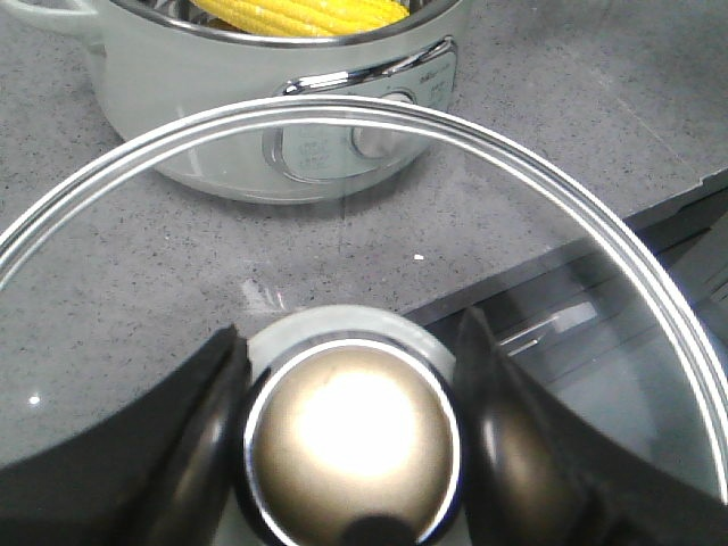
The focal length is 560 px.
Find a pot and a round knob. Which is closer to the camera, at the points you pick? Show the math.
Pot: pixel (160, 67), depth ≈ 28.0 cm
Round knob: pixel (353, 440), depth ≈ 9.9 cm
Depths: 9.9 < 28.0
Closer to the camera: round knob
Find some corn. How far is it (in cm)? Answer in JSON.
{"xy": [316, 22], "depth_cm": 35.9}
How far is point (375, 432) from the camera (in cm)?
10.0
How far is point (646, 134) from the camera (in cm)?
45.9
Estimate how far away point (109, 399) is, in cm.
29.1
